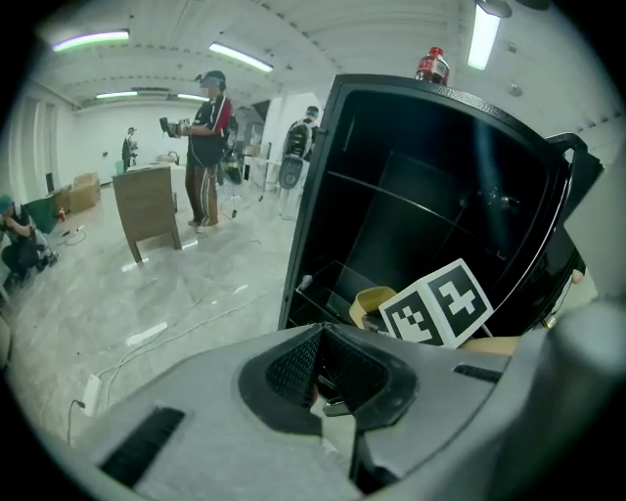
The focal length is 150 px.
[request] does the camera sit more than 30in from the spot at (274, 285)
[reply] Yes.
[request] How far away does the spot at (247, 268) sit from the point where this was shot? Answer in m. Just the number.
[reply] 1.192
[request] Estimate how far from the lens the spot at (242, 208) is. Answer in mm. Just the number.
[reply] 2197
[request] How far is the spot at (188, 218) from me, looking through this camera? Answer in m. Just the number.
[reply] 1.538
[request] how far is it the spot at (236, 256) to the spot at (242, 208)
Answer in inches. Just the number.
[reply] 50.4
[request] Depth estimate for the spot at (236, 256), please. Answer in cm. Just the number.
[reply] 126.6
